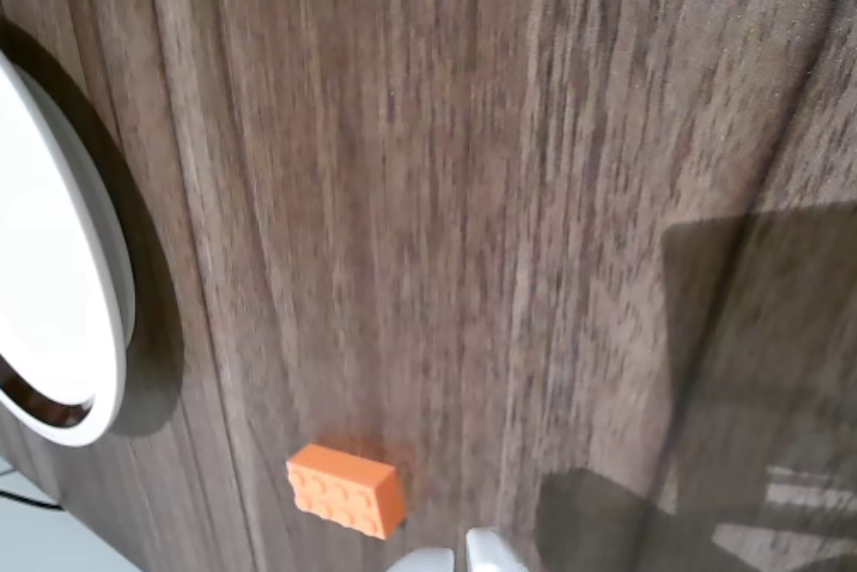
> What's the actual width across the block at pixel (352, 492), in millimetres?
Approximately 20 mm.
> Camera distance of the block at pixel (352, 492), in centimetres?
Approximately 16.9 cm.
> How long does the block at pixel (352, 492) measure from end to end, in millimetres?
Approximately 37 mm.
